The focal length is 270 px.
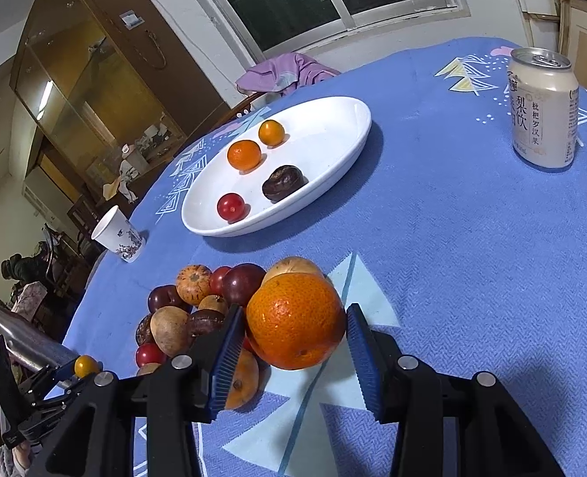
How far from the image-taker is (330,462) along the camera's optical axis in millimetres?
112

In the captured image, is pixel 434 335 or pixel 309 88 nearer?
pixel 434 335

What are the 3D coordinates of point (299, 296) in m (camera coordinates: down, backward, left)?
(0.023, -0.107, -0.002)

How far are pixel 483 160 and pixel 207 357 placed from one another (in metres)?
0.25

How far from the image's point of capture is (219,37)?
1.10 metres

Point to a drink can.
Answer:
[543,108]

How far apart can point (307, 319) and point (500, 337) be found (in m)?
0.11

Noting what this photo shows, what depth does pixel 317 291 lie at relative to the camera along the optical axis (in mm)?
110

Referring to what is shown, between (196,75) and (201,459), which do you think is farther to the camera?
(196,75)

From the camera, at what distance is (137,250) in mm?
413

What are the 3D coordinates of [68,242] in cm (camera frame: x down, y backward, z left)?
(5.1, -321.8, 353.6)

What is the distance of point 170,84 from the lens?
1.07 m

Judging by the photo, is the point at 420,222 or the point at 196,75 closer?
the point at 420,222

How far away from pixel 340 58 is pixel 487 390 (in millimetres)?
1391

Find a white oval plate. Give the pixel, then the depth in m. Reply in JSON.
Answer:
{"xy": [326, 130], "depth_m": 0.339}

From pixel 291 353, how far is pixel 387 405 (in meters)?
0.05

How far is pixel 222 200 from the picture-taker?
0.928 feet

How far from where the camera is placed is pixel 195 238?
33.8 cm

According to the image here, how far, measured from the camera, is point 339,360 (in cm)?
15.3
